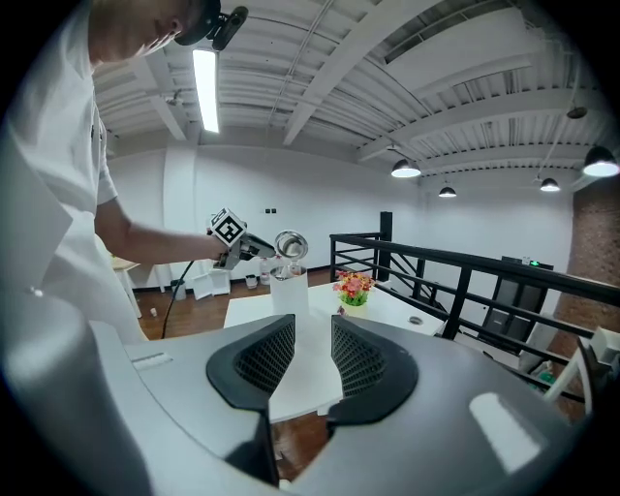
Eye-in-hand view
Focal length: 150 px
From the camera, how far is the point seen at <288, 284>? ~0.45 m
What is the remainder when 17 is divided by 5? The remainder is 2.
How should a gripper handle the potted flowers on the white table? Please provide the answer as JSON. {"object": "potted flowers", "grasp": "hold the pot by its sides rather than the blooms", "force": "gentle", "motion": "lift slowly and keep upright"}
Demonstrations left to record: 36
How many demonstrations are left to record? 36 demonstrations
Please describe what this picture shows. A person in a white shirt holds a handheld device bearing a black-and-white marker over a white table with colorful flowers, in a white-walled room with a black railing, seen from behind a gripper's jaws.
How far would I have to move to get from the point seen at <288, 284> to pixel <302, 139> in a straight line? ~3.42 m
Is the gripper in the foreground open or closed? It is open.
